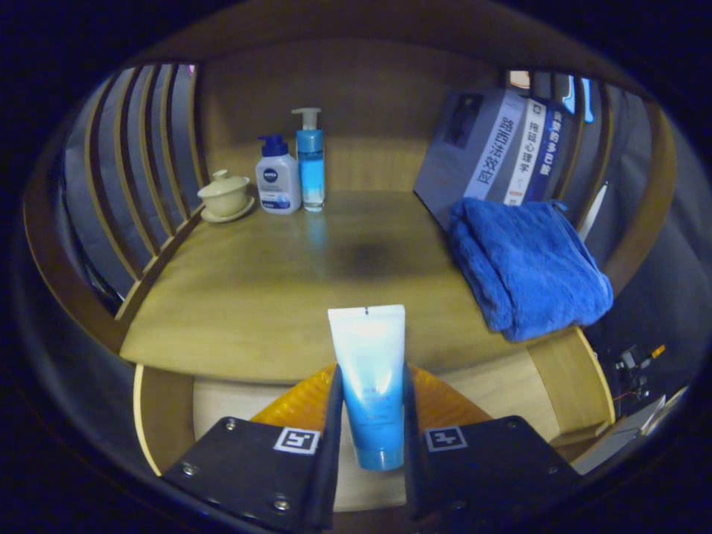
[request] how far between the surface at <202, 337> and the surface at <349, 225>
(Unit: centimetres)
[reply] 24 cm
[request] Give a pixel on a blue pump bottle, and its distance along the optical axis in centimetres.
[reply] <310, 160>, 30 cm
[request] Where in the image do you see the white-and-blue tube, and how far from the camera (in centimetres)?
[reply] <369, 371>, 12 cm
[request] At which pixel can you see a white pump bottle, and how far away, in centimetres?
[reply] <278, 176>, 30 cm
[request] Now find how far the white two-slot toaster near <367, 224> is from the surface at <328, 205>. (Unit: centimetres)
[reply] I can't spot any white two-slot toaster.
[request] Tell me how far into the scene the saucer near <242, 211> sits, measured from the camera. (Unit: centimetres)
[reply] 33 cm
